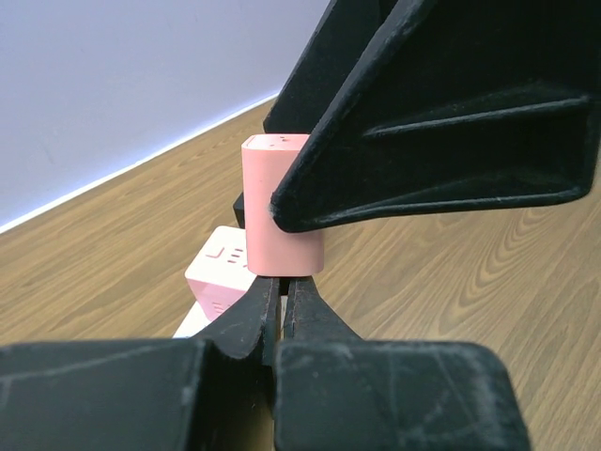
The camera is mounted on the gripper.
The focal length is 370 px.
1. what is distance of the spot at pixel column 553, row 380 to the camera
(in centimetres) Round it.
27 centimetres
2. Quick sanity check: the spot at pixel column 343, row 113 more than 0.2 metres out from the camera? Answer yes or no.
No
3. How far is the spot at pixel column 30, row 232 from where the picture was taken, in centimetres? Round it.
50 centimetres
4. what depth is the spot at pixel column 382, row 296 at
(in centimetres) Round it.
35 centimetres
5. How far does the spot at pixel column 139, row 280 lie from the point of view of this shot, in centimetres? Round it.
40 centimetres
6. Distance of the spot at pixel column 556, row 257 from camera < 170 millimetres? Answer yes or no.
No
